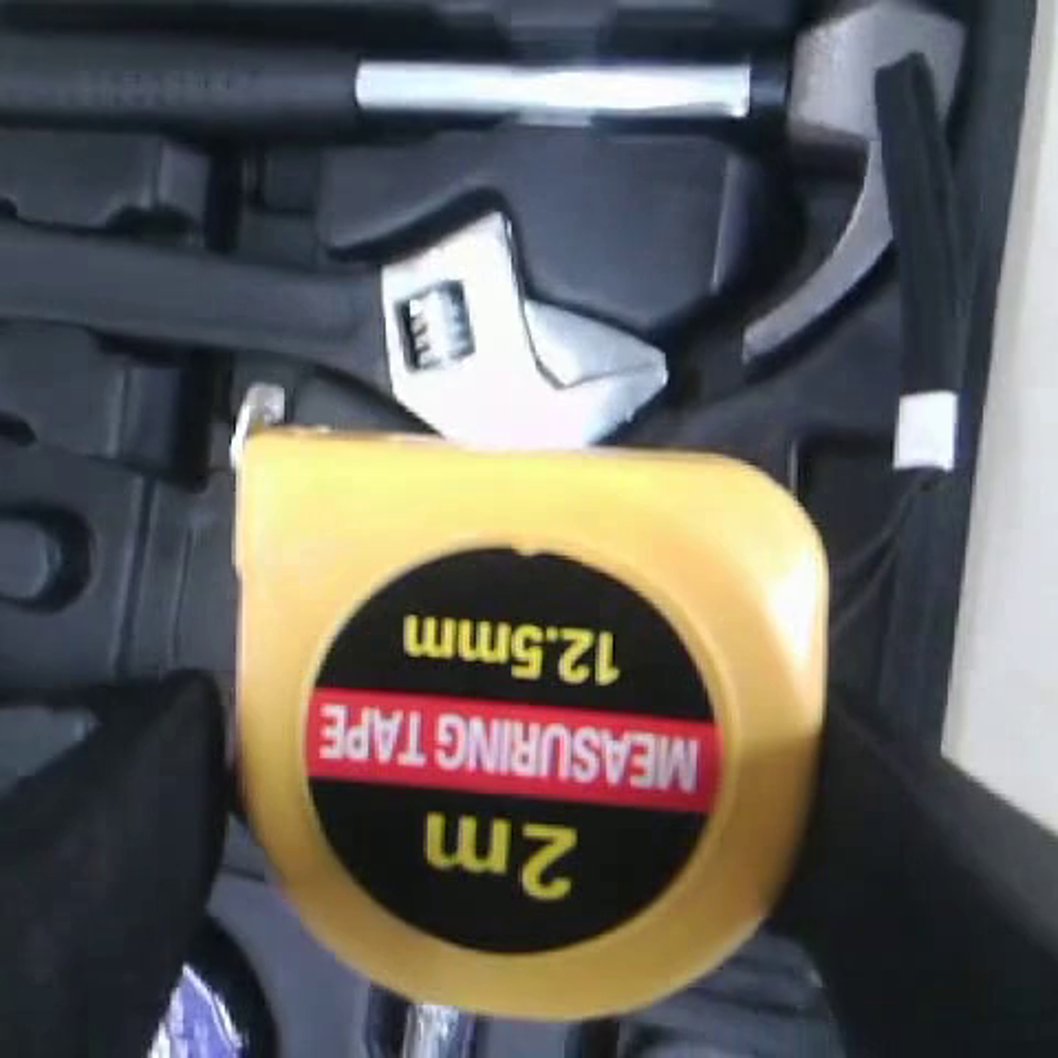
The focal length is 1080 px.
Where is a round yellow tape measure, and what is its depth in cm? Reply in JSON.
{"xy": [532, 684], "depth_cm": 10.6}
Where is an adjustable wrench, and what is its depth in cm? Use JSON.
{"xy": [435, 329], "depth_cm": 22.3}
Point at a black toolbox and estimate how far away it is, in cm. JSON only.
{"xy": [3, 508], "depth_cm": 25.2}
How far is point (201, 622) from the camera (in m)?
0.250
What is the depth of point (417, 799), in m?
0.108
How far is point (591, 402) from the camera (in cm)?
21.3
